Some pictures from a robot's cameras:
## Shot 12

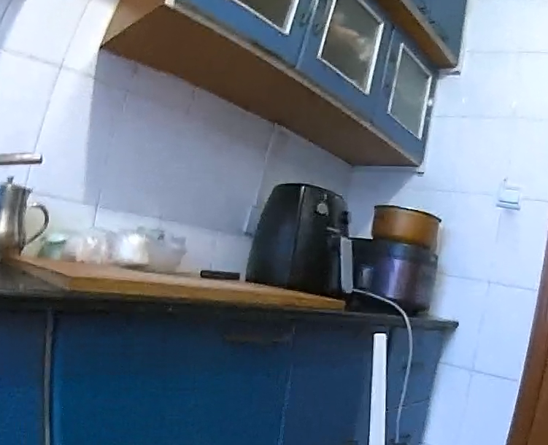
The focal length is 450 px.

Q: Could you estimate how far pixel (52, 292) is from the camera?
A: 0.478 m
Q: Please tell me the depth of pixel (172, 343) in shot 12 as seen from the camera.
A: 0.629 m
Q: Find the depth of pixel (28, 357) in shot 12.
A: 0.472 m
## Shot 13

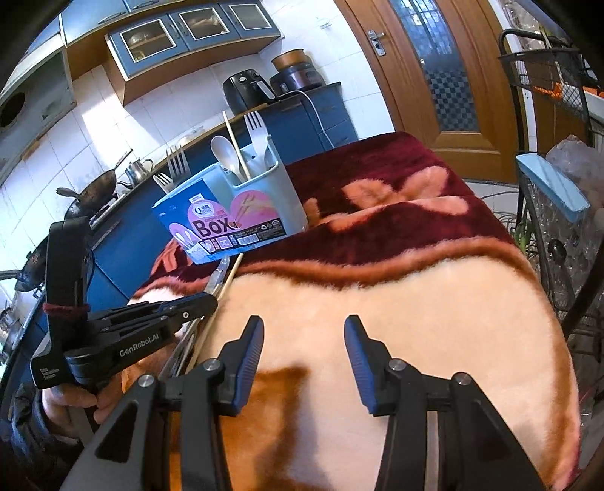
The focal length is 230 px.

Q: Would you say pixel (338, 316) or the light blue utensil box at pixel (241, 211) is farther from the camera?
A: The light blue utensil box at pixel (241, 211)
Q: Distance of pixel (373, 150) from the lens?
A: 0.374 m
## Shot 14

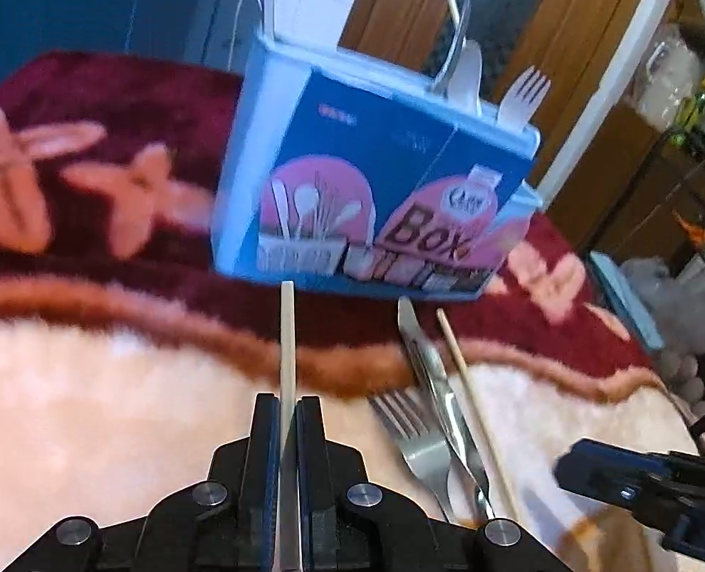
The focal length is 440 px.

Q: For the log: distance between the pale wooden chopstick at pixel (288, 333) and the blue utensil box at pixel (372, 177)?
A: 0.083 m
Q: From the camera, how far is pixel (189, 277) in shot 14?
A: 0.203 m
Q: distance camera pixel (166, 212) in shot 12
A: 1.197 m
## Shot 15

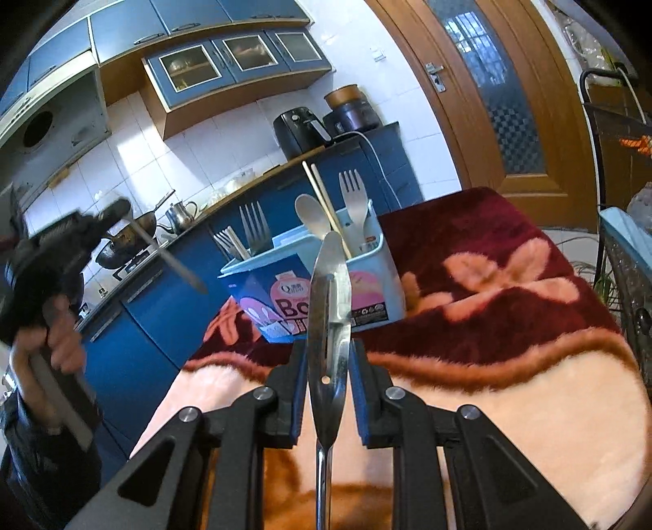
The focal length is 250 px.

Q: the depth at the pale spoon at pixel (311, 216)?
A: 0.271 m
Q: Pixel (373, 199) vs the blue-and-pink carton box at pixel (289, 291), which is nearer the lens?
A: The blue-and-pink carton box at pixel (289, 291)
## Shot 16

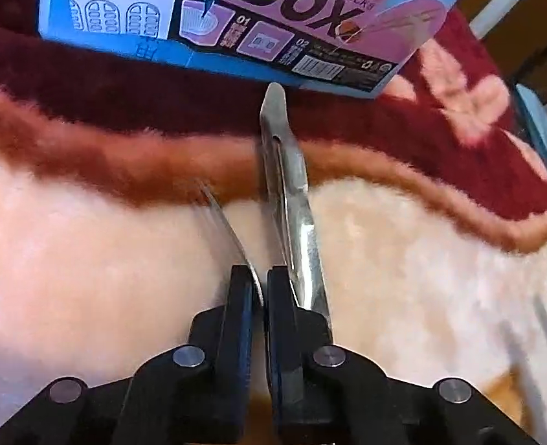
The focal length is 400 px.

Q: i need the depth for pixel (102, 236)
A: 0.114 m
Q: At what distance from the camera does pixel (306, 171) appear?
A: 0.160 m
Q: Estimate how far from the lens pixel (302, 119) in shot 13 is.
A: 1.073 m
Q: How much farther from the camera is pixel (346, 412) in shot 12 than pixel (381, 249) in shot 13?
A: 0.792 m
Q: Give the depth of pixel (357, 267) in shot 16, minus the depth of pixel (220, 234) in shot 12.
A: -1.177 m
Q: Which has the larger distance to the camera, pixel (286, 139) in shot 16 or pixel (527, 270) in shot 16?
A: Pixel (527, 270) in shot 16
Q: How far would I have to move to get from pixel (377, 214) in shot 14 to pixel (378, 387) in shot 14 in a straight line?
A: 0.080 m
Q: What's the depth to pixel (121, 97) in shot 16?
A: 0.135 m
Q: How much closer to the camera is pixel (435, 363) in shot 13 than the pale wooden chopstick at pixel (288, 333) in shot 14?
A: 0.044 m
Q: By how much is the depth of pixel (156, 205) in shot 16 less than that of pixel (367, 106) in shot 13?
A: 1.081 m
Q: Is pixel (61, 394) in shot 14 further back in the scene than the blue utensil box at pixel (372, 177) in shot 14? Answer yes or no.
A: No
